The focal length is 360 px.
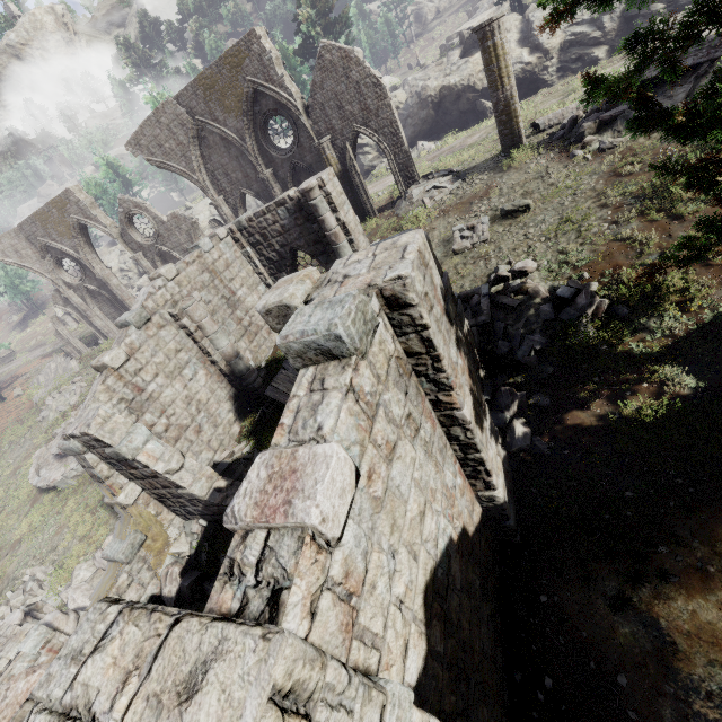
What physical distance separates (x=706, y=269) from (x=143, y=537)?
1577 centimetres

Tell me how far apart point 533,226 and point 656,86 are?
274 inches

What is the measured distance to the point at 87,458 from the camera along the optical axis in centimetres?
933

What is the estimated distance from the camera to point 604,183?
11.8m

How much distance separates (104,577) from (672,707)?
12061 millimetres

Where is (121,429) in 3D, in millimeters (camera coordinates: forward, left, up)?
(9164, 6086, -1733)

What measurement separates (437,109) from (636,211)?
73.4ft

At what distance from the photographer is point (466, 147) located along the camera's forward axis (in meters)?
21.3

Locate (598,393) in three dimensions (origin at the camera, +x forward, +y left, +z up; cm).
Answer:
(780, -513, -69)

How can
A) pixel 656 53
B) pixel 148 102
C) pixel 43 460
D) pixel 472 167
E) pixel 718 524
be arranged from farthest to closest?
pixel 148 102 > pixel 43 460 > pixel 472 167 > pixel 718 524 > pixel 656 53

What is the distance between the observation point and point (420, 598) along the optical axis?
11.2ft

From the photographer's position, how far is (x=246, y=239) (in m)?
15.7

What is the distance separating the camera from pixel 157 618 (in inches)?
65.5

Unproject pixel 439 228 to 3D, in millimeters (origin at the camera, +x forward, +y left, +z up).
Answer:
(15445, -3355, 5671)

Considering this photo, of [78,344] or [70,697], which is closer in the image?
[70,697]

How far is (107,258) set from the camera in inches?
1777

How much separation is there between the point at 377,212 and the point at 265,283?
7.46 m

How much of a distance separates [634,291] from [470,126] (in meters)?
23.9

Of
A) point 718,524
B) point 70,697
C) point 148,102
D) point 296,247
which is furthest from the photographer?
point 148,102

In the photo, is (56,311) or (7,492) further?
(56,311)

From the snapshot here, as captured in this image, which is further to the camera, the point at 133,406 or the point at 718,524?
the point at 133,406

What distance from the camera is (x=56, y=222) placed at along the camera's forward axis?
80.1 ft

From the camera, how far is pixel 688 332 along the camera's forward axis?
7.62 meters
